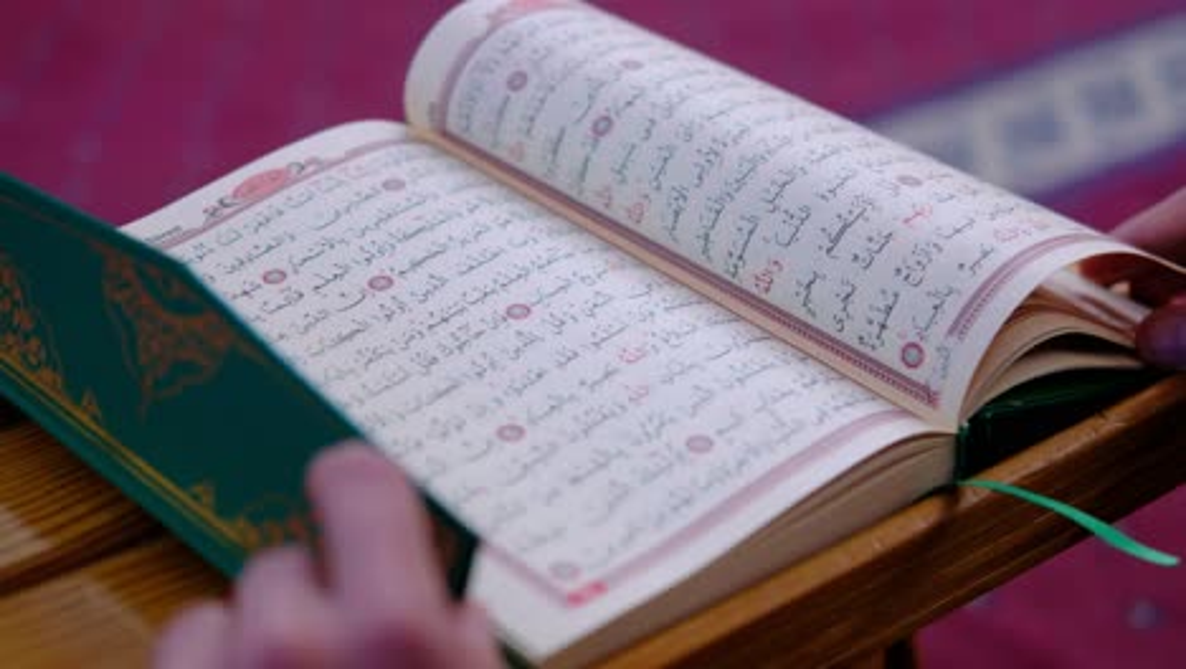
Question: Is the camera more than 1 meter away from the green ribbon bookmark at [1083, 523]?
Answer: No.

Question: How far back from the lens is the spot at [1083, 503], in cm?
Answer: Its depth is about 70.8 centimeters.

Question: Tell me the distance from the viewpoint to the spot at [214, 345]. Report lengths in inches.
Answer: The depth is 24.6 inches.

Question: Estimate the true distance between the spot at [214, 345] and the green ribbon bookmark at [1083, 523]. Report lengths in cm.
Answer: Roughly 23.7 centimeters.

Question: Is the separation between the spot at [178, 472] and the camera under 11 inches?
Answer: No.

